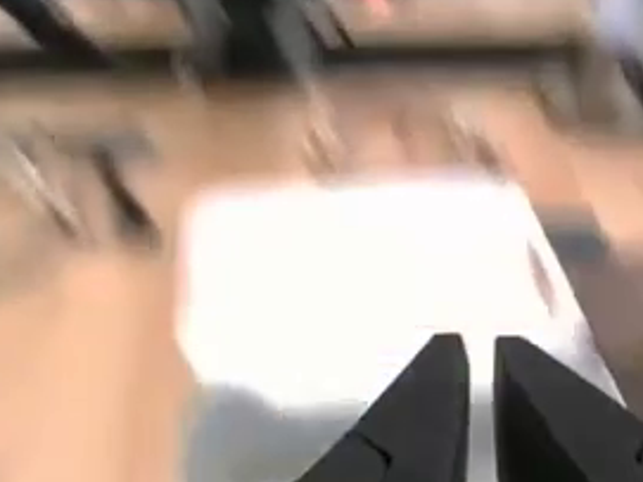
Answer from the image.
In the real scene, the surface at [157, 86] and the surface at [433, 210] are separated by 36.0 centimeters, point to point.
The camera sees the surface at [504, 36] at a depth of 77.9 centimeters.
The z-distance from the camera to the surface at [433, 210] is 47.1 centimeters.
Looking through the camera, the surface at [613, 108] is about 66.9 centimeters away.
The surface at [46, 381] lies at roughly 46.0 centimeters from the camera.
